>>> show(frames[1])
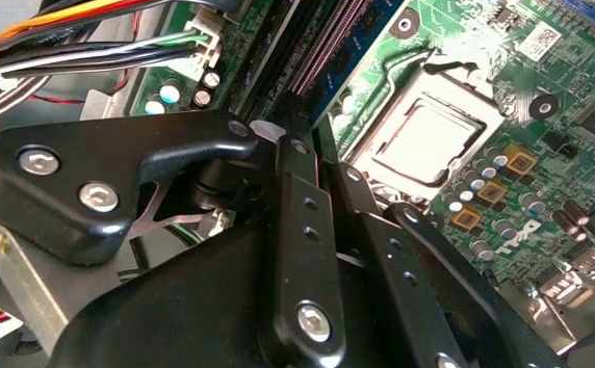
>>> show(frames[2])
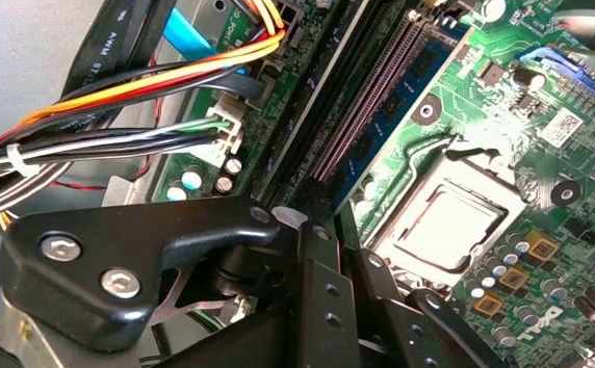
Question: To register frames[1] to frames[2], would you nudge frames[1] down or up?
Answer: down

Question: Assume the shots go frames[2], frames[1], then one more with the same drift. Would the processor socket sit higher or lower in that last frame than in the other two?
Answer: higher

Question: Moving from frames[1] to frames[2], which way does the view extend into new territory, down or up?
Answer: up

